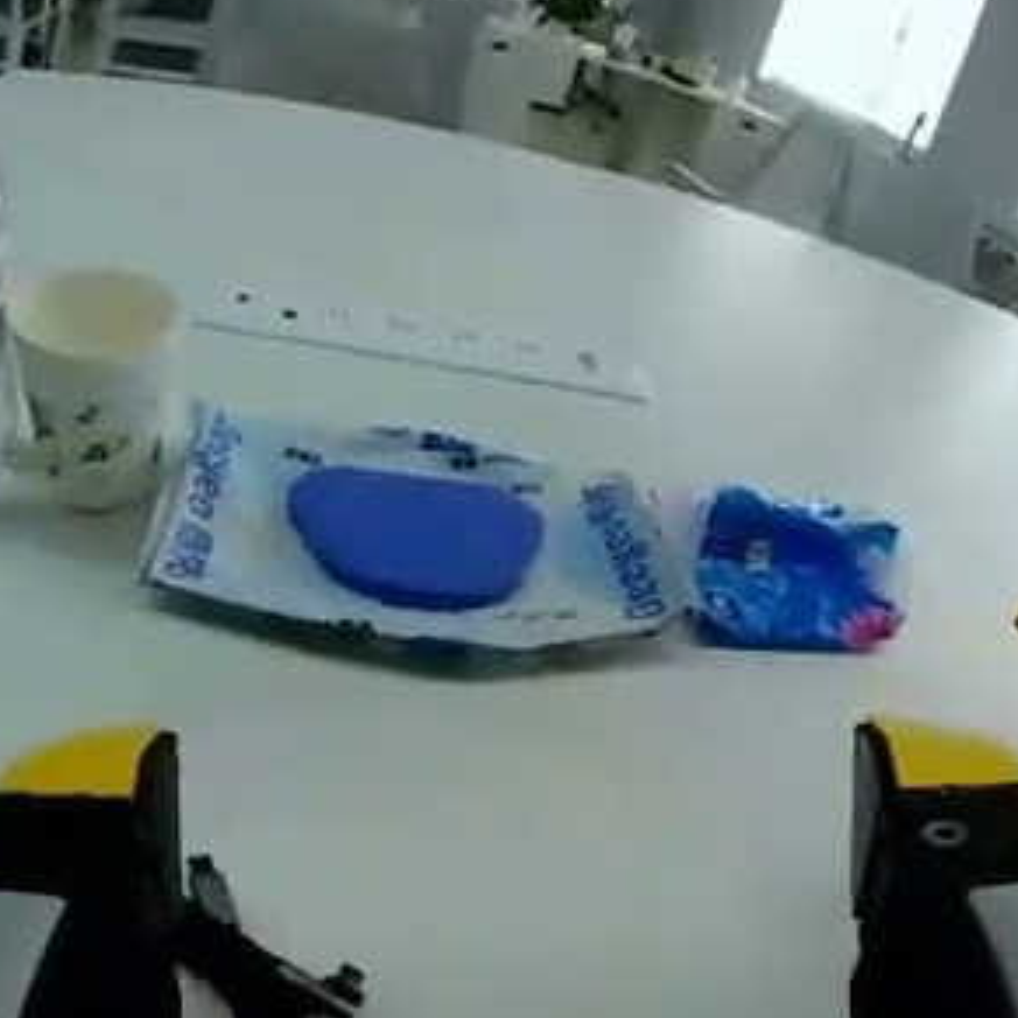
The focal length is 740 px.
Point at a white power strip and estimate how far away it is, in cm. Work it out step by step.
Position in the image: (390, 334)
Edges: (202, 302), (647, 379)
Span in the image = sqrt((647 - 202)**2 + (379 - 302)**2) = 452 px
Actual span ~ 29.7 cm
Distance from the camera = focal length * actual span / span in the image = 740 * 29.7 / 452 = 48.6 cm
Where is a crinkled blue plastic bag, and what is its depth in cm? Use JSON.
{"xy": [792, 575], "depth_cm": 35.0}
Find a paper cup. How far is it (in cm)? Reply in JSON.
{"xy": [92, 330], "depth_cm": 24.3}
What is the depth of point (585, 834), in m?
0.219
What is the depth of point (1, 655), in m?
0.201
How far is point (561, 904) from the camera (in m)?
0.195
